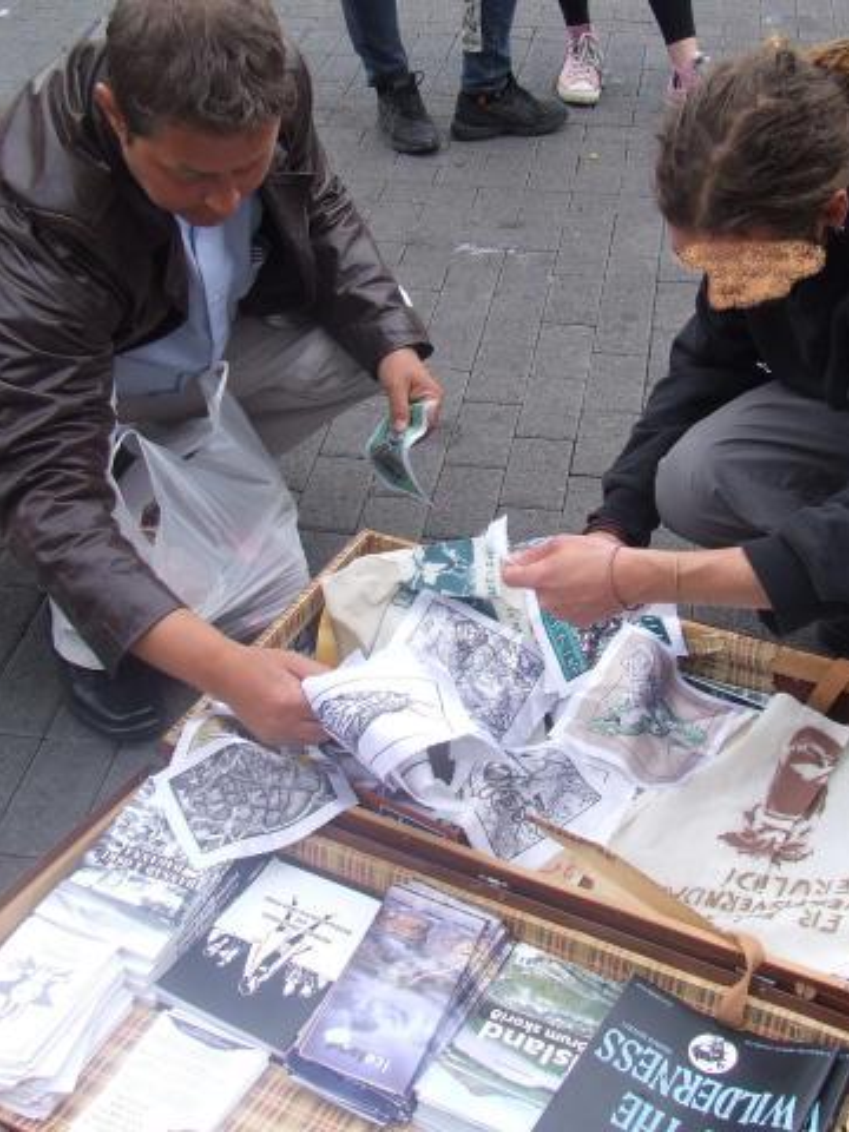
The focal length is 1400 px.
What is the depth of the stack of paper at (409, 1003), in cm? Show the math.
Opposite edges: (449, 895), (337, 1104)
Physical span ≈ 30.1 cm
Apparent span = √((449 − 337)² + (1104 − 895)²) = 237 px
Depth = focal length × physical span / apparent span = 1400 × 30.1 / 237 = 177.8 cm
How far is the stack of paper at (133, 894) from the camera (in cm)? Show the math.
Opposite edges: (155, 775), (37, 913)
Physical span ≈ 24.3 cm
Apparent span = √((155 − 37)² + (913 − 775)²) = 182 px
Depth = focal length × physical span / apparent span = 1400 × 24.3 / 182 = 186.9 cm
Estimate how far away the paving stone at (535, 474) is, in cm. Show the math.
Opposite edges: (535, 437), (535, 509)
Physical span ≈ 15.6 cm
Apparent span = 509 − 437 = 72 px
Depth = focal length × physical span / apparent span = 1400 × 15.6 / 72 = 303.3 cm
